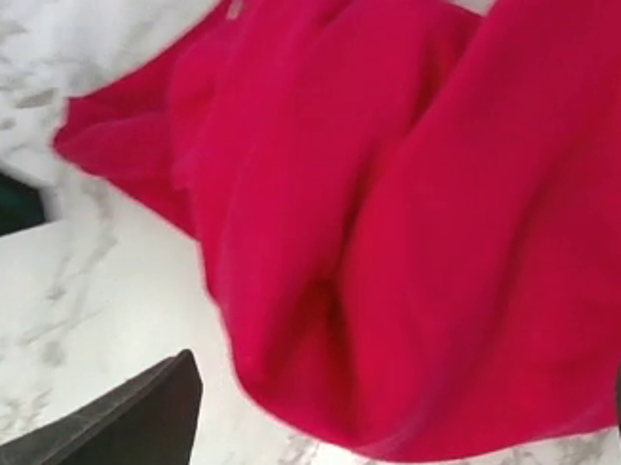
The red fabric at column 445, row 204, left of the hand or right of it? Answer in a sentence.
I'm going with right.
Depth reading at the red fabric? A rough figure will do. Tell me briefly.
Maybe 25 cm.
